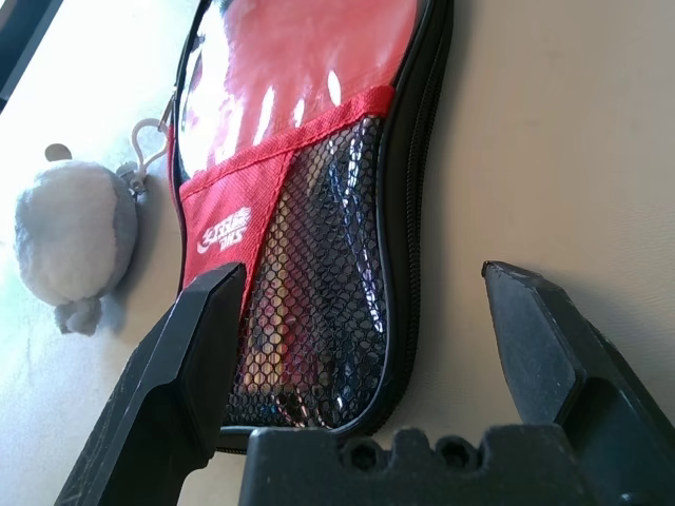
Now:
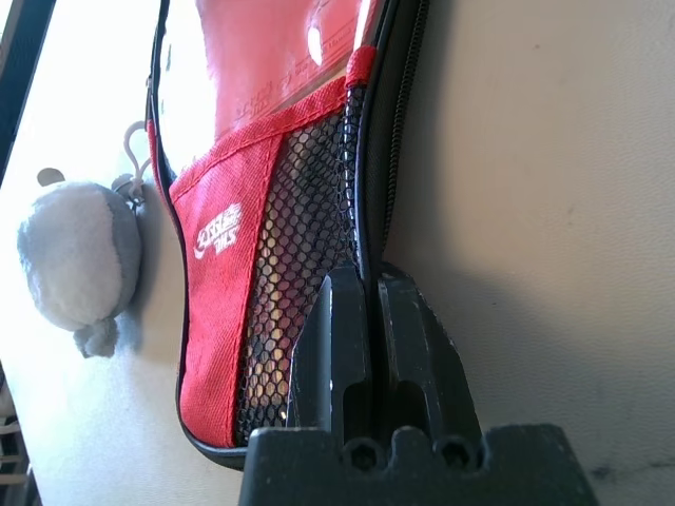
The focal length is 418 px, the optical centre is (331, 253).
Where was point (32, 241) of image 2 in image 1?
[33, 212]
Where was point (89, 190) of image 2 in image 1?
[97, 172]
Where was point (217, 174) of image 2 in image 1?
[233, 180]
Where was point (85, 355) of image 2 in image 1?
[64, 331]
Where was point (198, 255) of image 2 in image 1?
[201, 250]
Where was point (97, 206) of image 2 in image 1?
[103, 188]
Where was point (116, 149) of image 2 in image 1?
[123, 136]
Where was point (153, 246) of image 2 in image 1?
[150, 235]
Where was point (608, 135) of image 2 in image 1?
[582, 206]
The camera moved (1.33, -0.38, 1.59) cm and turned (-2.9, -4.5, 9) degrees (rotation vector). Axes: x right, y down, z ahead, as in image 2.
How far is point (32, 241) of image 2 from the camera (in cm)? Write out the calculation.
In image 1: (33, 212)
Lens distortion: small
Corrected for the turn = (33, 212) rotated by (2.9, 4.5, -9) degrees = (75, 236)
Disparity in x = 75 - 32 = 43 px
Pixels from centre = 75 - 331 = -256 px
Depth = (focal length * move right - pixels from centre * move ahead) / disparity = (418 * 1.33 - (-256) * 1.59) / 43 = (555.94 - (-407.04)) / 43 = 962.98 / 43 = 22.4 cm
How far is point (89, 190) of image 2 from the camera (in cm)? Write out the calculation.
In image 1: (97, 172)
Lens distortion: small
Corrected for the turn = (97, 172) rotated by (2.9, 4.5, -9) degrees = (126, 188)
Disparity in x = 126 - 89 = 37 px
Pixels from centre = 126 - 331 = -205 px
Depth = (focal length * move right - pixels from centre * move ahead) / disparity = (418 * 1.33 - (-205) * 1.59) / 37 = (555.94 - (-325.95)) / 37 = 881.89 / 37 = 23.8 cm
